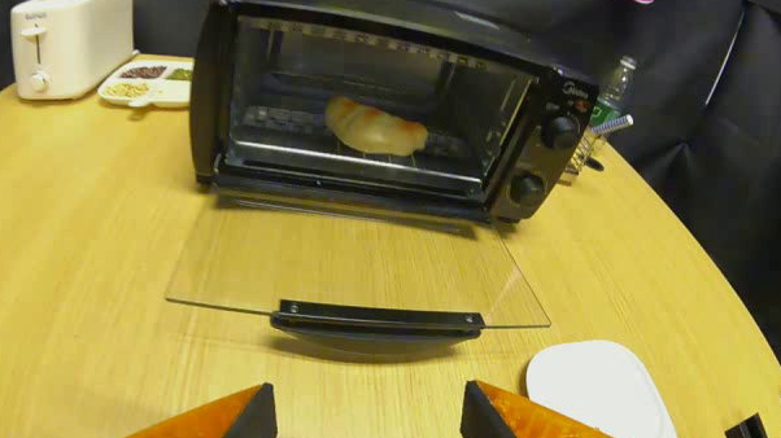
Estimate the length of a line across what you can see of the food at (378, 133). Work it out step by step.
Real size ≈ 9.6 cm
Edges: (324, 114), (421, 148)
Apparent size = √((421 - 324)² + (148 - 114)²) = 103 px
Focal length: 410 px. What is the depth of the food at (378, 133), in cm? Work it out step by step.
Distance from the camera = focal length × real size / apparent size = 410 × 9.6 / 103 = 38.2 cm
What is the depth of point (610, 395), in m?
0.253
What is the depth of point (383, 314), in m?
0.242
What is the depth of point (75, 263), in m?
0.240
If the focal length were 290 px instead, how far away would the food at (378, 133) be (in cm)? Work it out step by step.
Distance from the camera = focal length × real size / apparent size = 290 × 9.6 / 103 = 27.0 cm
